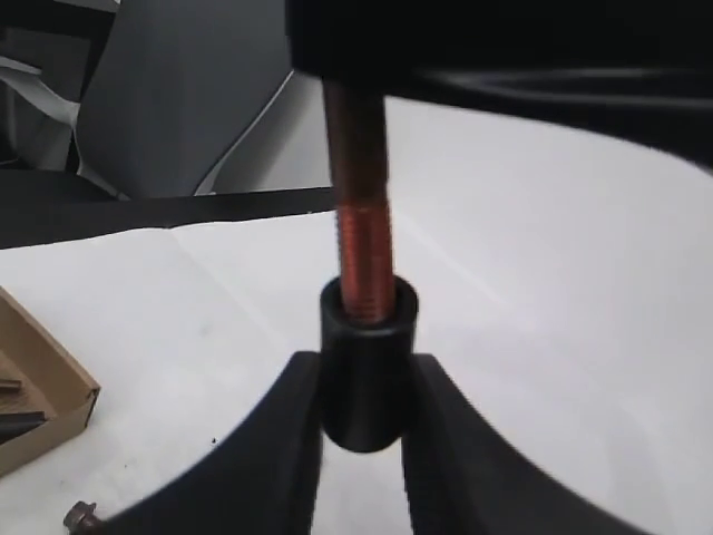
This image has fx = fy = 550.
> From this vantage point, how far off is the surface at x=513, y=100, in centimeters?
Somewhere near 6.5 centimeters.
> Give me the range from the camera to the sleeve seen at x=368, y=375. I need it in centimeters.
Maybe 9.9 centimeters.
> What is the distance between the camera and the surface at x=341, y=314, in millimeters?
I'd estimate 99 millimeters.
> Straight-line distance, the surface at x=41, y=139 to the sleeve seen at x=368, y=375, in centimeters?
Best guess: 185.9 centimeters.
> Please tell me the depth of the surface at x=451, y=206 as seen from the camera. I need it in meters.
0.839 meters or so.
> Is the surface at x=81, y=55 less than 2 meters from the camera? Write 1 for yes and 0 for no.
1
